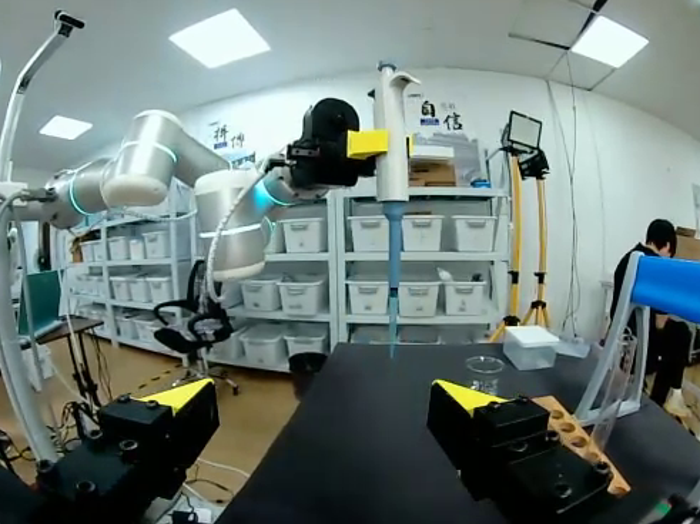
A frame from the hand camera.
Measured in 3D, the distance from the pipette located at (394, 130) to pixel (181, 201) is 2.59 meters.
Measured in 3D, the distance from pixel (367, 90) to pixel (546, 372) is 2.59 meters.
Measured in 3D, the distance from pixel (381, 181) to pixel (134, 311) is 3.43 meters.
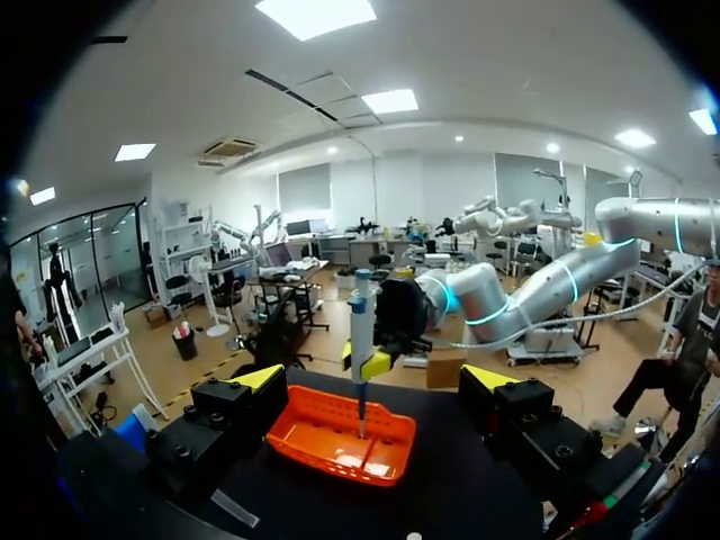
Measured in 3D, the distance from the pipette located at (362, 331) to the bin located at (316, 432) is 0.36 meters.
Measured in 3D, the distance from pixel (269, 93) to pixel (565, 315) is 3.66 meters.
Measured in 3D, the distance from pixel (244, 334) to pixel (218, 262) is 1.19 meters.
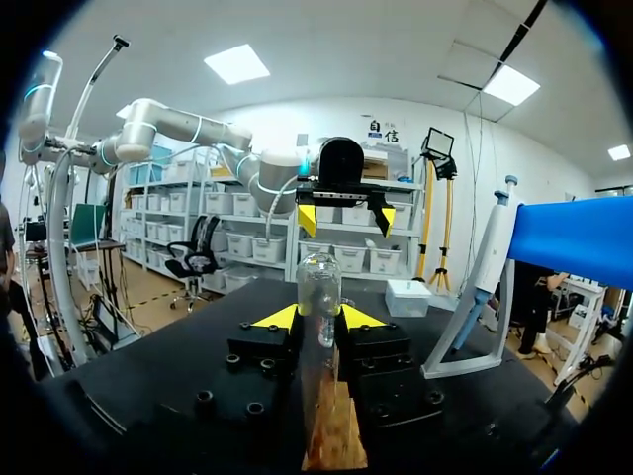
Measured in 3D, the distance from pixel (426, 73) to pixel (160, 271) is 4.21 meters.
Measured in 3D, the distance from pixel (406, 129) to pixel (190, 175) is 2.69 meters.
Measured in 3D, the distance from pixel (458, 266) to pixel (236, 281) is 2.50 meters.
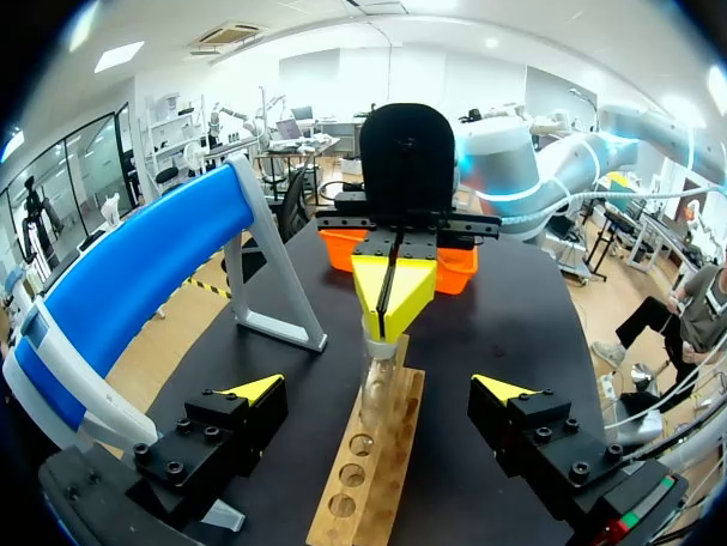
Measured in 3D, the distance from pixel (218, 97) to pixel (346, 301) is 5.61 meters.
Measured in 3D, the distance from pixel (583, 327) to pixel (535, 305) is 1.50 meters.
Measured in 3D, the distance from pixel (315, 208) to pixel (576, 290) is 2.61 meters.
